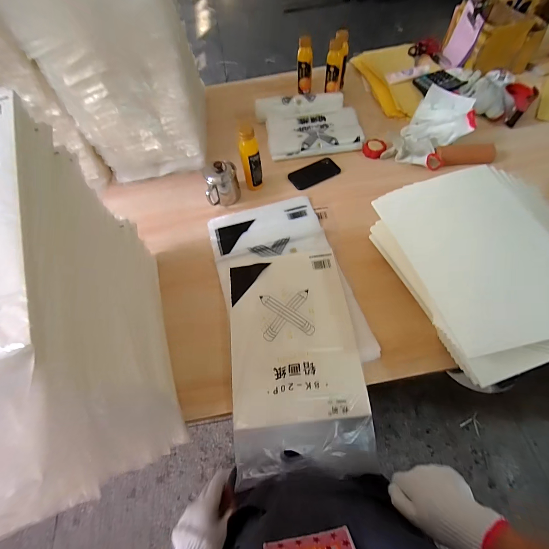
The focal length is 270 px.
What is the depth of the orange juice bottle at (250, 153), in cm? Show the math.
Opposite edges: (244, 124), (256, 190)
Real size: about 17.9 cm
Size in pixels = sqrt((256 - 244)^2 + (190 - 124)^2) = 67 px
Depth = focal length * real size / size in pixels = 270 * 17.9 / 67 = 72.1 cm
